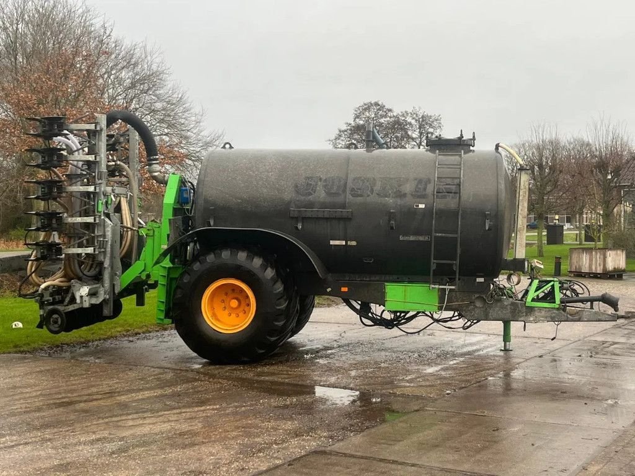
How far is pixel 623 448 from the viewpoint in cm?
548

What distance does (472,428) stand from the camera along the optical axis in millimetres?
6039

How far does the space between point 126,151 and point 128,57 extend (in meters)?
23.3

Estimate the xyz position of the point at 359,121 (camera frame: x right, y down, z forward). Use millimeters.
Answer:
(2930, -8140, 53094)

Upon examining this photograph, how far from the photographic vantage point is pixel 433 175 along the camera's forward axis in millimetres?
8805

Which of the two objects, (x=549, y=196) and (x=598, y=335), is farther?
(x=549, y=196)

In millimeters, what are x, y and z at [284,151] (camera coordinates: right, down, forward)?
(-401, -1066, 9344)

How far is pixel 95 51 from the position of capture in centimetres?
2986

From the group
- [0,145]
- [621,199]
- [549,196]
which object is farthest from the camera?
[549,196]

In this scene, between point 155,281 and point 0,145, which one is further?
point 0,145

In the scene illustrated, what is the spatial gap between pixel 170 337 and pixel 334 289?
3194mm

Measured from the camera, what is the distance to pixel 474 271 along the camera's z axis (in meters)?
8.82

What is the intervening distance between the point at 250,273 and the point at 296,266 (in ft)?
2.39

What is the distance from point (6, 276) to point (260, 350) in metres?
9.60

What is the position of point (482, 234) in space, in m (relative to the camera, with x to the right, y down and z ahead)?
(1.87, -0.04, 8.59)

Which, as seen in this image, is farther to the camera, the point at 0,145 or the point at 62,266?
the point at 0,145

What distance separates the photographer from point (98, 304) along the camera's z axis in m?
9.74

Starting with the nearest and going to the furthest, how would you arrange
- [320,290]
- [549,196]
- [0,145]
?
1. [320,290]
2. [0,145]
3. [549,196]

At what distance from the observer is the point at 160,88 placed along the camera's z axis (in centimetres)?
3350

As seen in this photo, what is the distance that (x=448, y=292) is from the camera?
8898 millimetres

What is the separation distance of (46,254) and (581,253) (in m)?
18.3

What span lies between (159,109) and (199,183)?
2447 cm

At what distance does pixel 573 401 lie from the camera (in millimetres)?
7086
